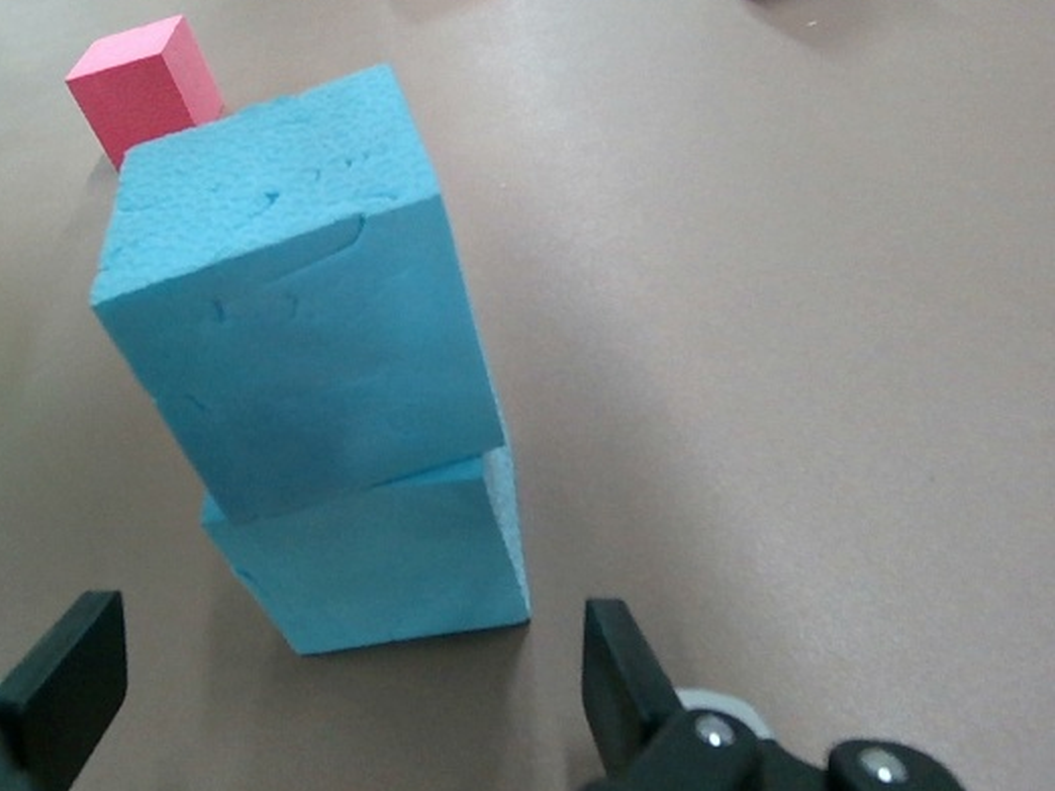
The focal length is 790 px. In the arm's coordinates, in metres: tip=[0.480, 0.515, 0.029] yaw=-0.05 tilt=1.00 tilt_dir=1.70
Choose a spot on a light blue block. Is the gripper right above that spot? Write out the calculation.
Light blue block: at (415, 557)
Spot straight below the gripper: (415, 699)
Error right in the image ~ 0.010 m
Error up in the image ~ 0.017 m
Image right, in the arm's axes = (cos(yaw), sin(yaw)) = (cos(-0.05), sin(-0.05)) = (0.999, -0.050)
Image up, in the arm's axes = (-sin(yaw), cos(yaw)) = (0.050, 0.999)
Move = error right * image right + error up * image up = 0.010 * (0.999, -0.050) + 0.017 * (0.050, 0.999) = (0.011, 0.016) m
Target = tip + move = (0.480, 0.515) + (0.011, 0.016) = (0.491, 0.531) m
Length of the move = sqrt(0.011**2 + 0.016**2) = 0.019 m
Lined up (within 0.02 m)? 0.019 < 0.02, so yes
